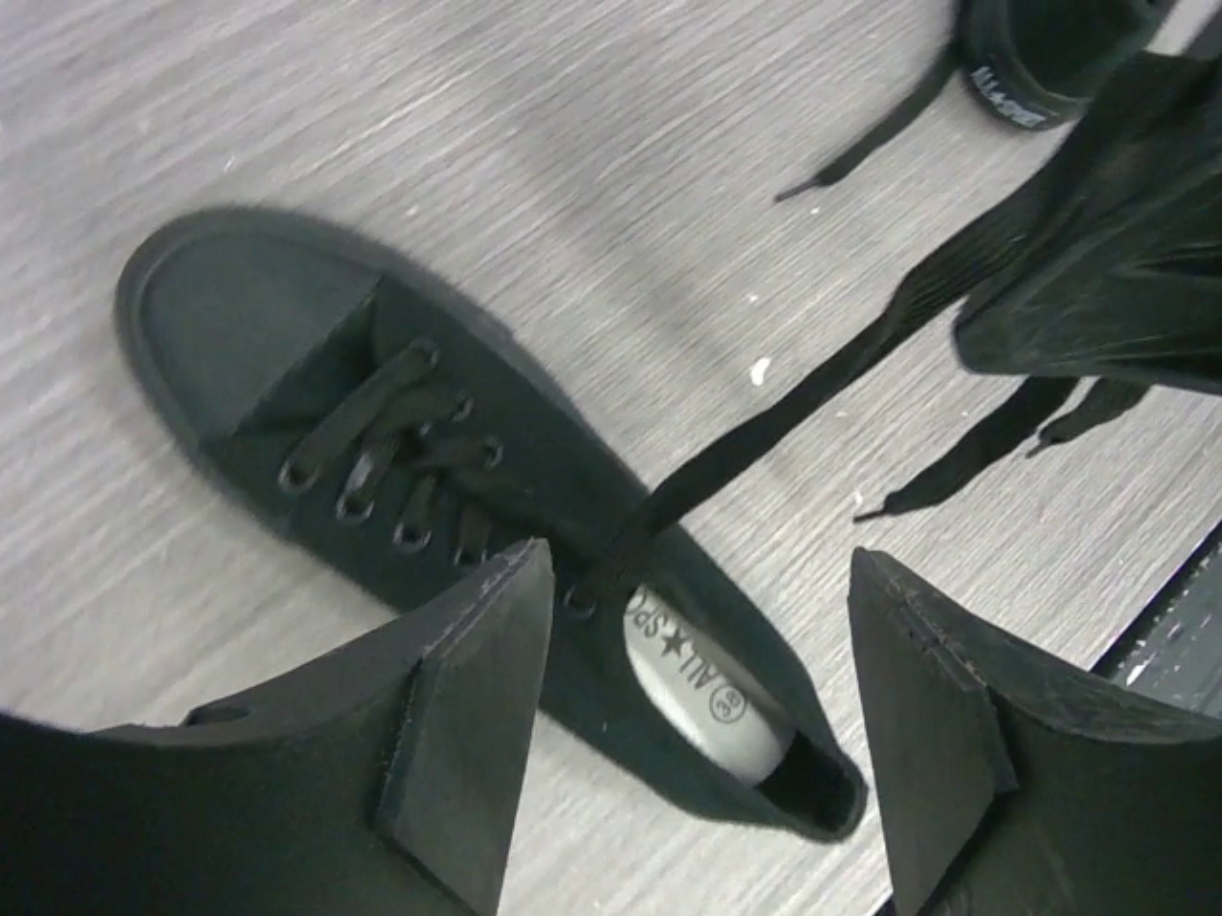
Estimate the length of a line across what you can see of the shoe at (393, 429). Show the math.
Physical size ≈ 23.1 cm
Edge pixels: (134, 253), (826, 725)
Apparent size = √((826 - 134)² + (725 - 253)²) = 838 px
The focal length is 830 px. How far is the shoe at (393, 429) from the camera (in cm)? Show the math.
Distance from the camera = focal length × physical size / apparent size = 830 × 23.1 / 838 = 22.9 cm
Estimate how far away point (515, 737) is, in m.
0.120
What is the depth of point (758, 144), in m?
0.315
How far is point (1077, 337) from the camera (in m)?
0.143
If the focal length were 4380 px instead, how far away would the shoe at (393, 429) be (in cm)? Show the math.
Distance from the camera = focal length × physical size / apparent size = 4380 × 23.1 / 838 = 120.7 cm
